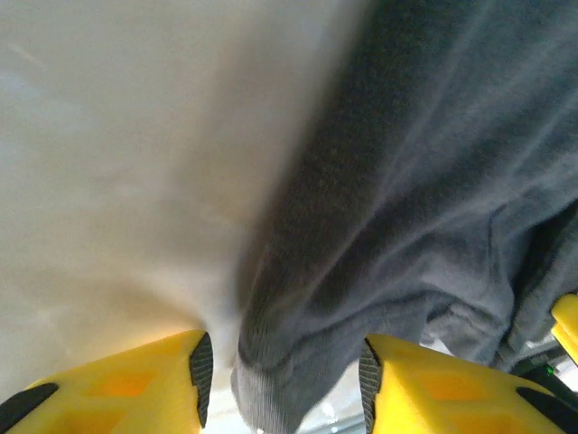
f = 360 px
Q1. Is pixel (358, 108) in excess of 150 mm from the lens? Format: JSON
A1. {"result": false}

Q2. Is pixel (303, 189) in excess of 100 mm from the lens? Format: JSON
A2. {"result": false}

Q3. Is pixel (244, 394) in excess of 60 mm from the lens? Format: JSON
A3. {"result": true}

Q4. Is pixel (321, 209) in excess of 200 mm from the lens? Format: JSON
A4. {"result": false}

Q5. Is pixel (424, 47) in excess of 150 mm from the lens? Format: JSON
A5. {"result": false}

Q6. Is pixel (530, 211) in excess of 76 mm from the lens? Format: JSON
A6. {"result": true}

